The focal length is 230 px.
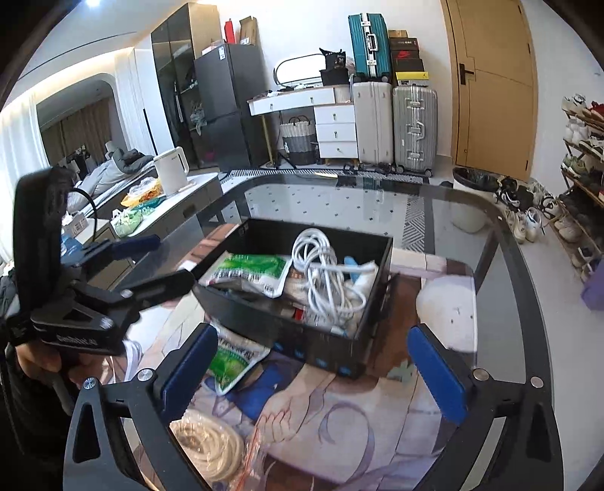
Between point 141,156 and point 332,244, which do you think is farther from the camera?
point 141,156

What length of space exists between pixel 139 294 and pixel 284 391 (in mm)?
144

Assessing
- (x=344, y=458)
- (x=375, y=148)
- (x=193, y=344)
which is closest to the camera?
(x=193, y=344)

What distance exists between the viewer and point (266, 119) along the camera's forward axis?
203.5 centimetres

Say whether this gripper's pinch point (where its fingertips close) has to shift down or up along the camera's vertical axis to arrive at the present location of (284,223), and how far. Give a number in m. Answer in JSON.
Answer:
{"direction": "up", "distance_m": 0.080}

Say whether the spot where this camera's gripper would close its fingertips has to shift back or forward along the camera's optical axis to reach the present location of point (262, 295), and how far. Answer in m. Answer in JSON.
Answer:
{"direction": "forward", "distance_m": 0.067}

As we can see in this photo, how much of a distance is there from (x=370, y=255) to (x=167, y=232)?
94.7 cm

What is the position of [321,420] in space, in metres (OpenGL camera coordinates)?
(0.007, -0.131, -0.159)

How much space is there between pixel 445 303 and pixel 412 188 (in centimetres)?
34.8

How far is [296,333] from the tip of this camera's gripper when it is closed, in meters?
0.041

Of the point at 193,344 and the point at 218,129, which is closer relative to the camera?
the point at 193,344

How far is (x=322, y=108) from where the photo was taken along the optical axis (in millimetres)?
1605

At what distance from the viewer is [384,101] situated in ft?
4.487

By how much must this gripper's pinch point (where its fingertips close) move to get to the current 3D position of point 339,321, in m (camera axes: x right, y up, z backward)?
(0.017, -0.004, -0.026)

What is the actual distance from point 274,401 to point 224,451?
0.219 feet

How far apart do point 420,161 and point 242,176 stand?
1.615 metres

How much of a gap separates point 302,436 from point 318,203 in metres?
0.425

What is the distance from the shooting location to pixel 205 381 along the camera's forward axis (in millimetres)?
192

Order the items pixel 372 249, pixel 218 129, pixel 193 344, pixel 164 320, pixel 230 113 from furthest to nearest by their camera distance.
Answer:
pixel 218 129 > pixel 230 113 > pixel 164 320 > pixel 372 249 > pixel 193 344

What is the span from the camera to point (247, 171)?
2.183 meters

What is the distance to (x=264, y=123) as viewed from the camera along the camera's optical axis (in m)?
2.011

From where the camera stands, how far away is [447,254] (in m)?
0.299

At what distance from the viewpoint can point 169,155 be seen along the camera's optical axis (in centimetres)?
89.3

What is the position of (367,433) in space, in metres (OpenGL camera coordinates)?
(0.043, -0.137, -0.145)

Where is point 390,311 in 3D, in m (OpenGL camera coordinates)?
(0.084, -0.053, -0.237)

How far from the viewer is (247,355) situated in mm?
208

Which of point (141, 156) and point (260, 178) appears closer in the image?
point (260, 178)
